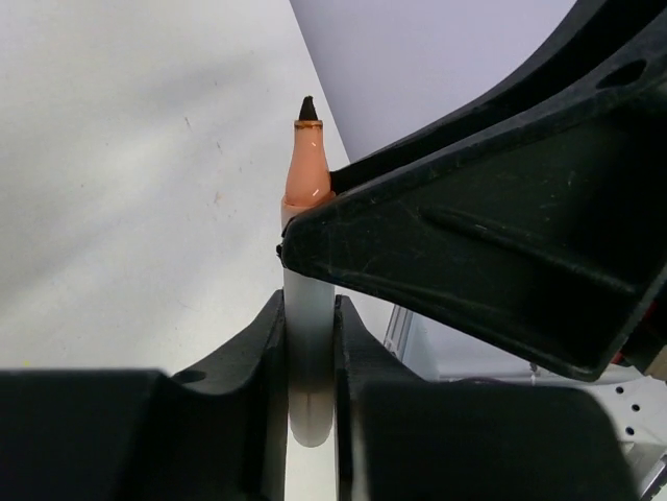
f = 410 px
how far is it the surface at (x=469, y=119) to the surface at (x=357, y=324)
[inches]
approx 2.5in
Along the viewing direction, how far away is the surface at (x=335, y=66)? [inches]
Maybe 23.6in.
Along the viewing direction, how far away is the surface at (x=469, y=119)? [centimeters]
That's 11.3cm.
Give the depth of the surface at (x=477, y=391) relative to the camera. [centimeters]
I'd estimate 3.4cm.
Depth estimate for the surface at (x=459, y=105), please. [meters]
Maybe 0.578m.
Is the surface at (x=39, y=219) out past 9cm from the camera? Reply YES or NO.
YES
